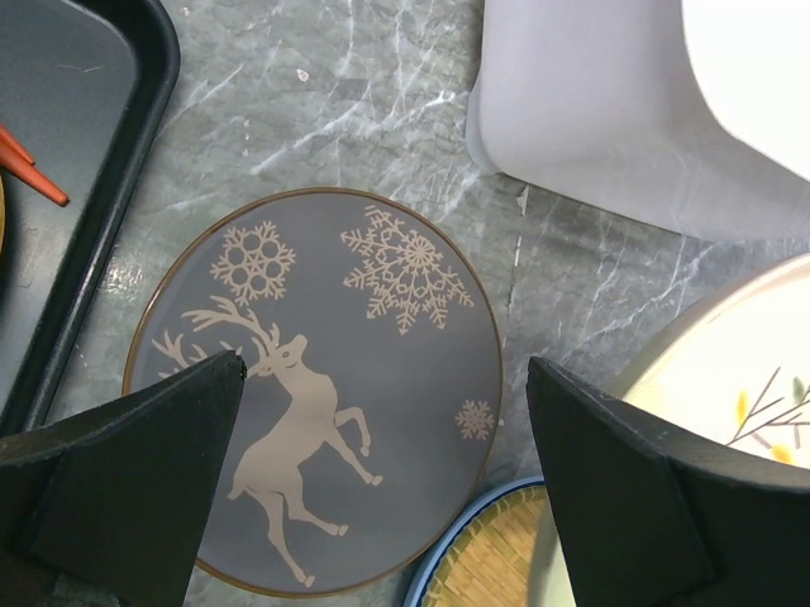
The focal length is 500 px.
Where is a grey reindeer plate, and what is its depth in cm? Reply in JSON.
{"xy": [356, 312], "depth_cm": 28.2}
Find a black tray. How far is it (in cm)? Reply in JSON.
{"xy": [89, 66], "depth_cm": 22.4}
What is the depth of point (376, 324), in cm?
28.9
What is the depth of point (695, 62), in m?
0.183
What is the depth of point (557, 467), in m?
0.119
